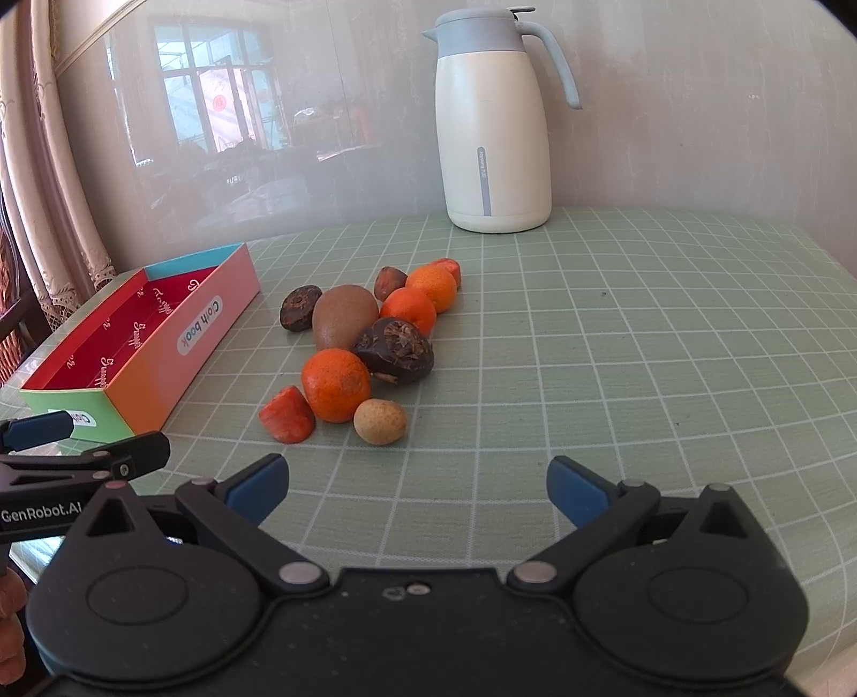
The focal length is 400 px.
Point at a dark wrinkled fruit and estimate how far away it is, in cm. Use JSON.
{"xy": [397, 354], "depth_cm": 22.8}
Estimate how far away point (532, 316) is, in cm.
29.4
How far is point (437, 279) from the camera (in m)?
0.293
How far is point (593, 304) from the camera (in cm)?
29.5
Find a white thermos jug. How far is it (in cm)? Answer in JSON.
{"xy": [492, 126], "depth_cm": 35.7}
